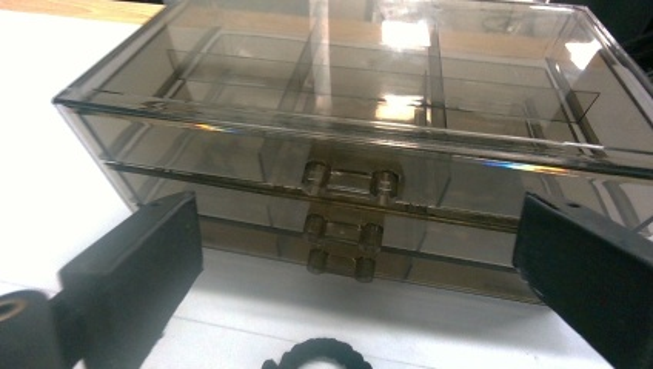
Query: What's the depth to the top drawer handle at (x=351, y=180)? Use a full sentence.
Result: The depth at the top drawer handle at (x=351, y=180) is 12.9 cm.
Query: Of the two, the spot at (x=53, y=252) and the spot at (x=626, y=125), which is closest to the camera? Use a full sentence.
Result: In this photo, of the spot at (x=53, y=252) and the spot at (x=626, y=125), the one closer to the camera is the spot at (x=626, y=125).
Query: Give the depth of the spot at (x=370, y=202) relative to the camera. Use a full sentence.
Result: The photo places the spot at (x=370, y=202) at a depth of 13.9 cm.
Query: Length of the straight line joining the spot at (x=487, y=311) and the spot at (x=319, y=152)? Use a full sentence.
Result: distance from the spot at (x=487, y=311) to the spot at (x=319, y=152) is roughly 13.3 cm
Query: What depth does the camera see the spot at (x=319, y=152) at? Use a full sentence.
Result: Looking through the camera, the spot at (x=319, y=152) is about 12.5 cm away.
